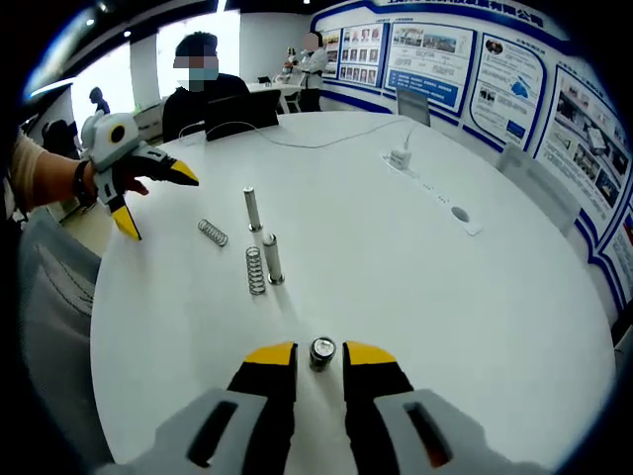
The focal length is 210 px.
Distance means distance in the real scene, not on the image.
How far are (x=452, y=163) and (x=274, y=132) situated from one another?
0.52m

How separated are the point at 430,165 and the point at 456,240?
10.76 inches

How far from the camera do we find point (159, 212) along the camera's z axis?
0.26m

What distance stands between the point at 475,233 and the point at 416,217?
11.7 cm

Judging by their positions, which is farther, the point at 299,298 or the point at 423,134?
the point at 423,134

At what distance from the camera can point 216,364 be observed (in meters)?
0.14

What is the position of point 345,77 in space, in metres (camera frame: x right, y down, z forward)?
(0.409, -2.733, 2.586)

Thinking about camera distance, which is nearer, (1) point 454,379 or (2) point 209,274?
(1) point 454,379

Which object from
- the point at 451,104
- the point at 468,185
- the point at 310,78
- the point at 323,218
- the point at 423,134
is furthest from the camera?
the point at 310,78

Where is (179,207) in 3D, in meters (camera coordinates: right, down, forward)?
(-0.224, -0.060, 0.273)

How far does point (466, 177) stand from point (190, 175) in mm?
599

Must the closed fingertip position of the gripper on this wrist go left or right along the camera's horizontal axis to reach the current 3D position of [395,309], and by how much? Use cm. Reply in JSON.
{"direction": "right", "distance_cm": 6.9}

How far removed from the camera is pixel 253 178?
0.33m

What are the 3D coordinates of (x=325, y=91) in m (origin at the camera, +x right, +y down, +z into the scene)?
(0.100, -2.916, 3.188)

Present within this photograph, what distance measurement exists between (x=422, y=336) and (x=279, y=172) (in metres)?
0.33

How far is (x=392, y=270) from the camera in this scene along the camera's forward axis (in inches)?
8.68

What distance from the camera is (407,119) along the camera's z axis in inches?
33.55

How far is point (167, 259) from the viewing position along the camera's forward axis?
0.20 meters

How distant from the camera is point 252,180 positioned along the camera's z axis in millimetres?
328

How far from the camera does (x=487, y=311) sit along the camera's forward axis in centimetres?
18.5

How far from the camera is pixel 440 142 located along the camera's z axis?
629 millimetres

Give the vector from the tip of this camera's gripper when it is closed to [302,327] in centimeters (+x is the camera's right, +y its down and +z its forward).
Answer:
(-2.0, 1.0, 4.7)

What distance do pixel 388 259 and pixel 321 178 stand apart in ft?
0.61

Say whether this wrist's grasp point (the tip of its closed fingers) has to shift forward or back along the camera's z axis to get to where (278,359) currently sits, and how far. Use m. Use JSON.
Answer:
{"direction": "back", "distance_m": 0.041}

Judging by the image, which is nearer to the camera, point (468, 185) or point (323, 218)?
point (323, 218)

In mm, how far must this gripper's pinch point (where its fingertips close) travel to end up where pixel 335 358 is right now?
43

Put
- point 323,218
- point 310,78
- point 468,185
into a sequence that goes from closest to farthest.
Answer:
point 323,218
point 468,185
point 310,78
